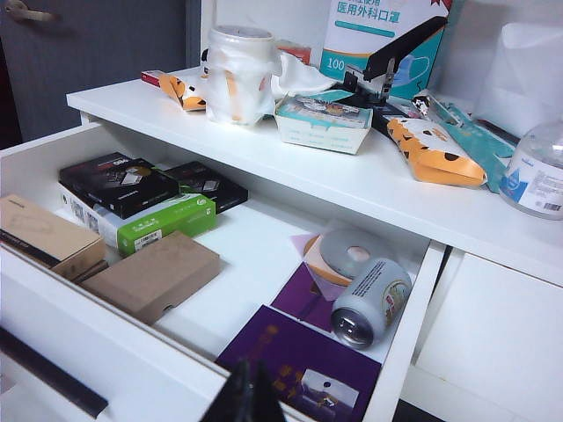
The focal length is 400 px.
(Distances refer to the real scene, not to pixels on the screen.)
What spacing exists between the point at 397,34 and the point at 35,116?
1085 mm

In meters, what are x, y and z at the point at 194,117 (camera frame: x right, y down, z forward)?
(-0.137, -0.138, 0.598)

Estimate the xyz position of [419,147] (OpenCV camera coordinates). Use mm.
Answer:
(164, -77, 496)

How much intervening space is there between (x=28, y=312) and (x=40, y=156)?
0.28 meters

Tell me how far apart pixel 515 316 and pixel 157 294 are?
15.34 inches

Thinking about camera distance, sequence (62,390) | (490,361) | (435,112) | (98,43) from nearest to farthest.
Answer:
(62,390) < (490,361) < (435,112) < (98,43)

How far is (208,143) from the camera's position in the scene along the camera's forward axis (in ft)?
1.72

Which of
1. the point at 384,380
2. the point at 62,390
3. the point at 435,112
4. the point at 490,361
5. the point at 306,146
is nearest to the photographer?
the point at 384,380

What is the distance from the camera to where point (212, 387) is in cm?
27.7

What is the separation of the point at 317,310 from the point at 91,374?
255 mm

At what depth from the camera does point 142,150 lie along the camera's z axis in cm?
72.3

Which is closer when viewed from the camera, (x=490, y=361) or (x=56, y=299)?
(x=56, y=299)

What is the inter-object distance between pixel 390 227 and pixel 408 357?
284mm

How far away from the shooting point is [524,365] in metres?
0.45

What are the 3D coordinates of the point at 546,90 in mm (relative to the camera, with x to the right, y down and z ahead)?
(369, -170, 569)

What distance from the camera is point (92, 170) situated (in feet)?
1.92

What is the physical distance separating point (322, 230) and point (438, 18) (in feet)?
1.21

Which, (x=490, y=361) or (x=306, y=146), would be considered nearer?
(x=490, y=361)

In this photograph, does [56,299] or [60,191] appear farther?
[60,191]

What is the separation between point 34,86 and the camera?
1.18 m

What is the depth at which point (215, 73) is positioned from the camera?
53.9cm

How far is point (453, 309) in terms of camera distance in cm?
46.0

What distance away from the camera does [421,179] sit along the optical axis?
1.645ft
